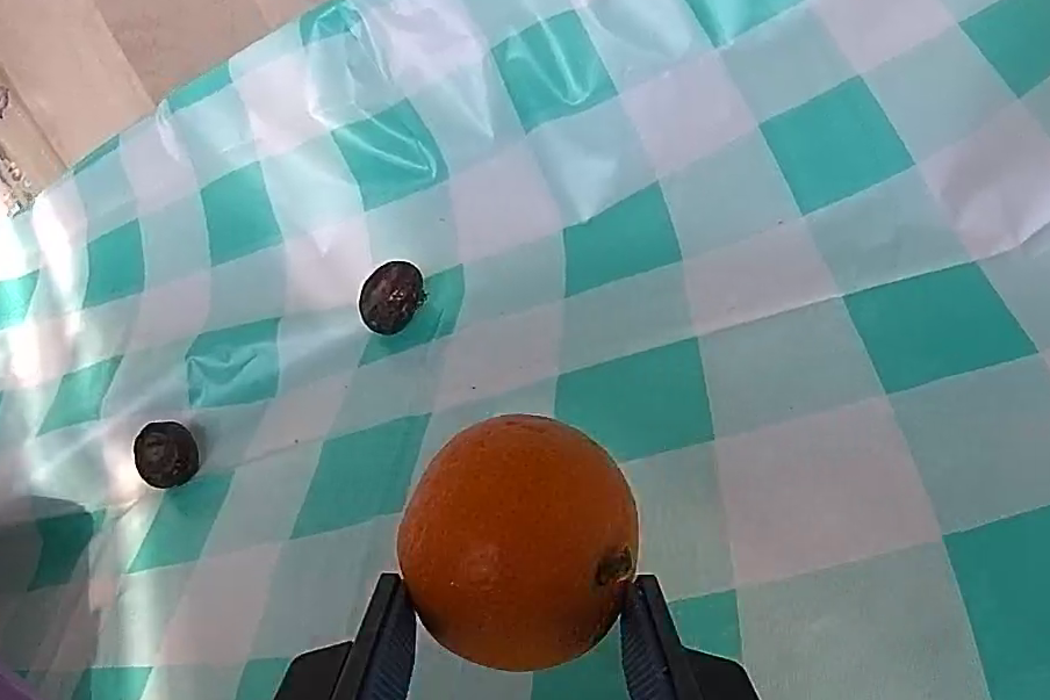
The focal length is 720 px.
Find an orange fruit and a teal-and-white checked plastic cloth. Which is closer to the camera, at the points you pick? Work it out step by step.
Orange fruit: at (517, 533), depth ~ 10.8 cm
Teal-and-white checked plastic cloth: at (963, 208), depth ~ 23.1 cm
Depths: 10.8 < 23.1
Answer: orange fruit
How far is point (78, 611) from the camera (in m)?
0.307
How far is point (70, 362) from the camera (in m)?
0.408
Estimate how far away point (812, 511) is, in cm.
18.3
